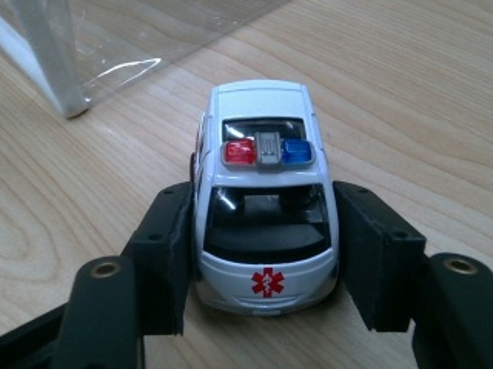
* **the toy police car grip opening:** 0.033 metres.
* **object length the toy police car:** 0.061 metres.
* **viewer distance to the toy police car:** 0.080 metres.
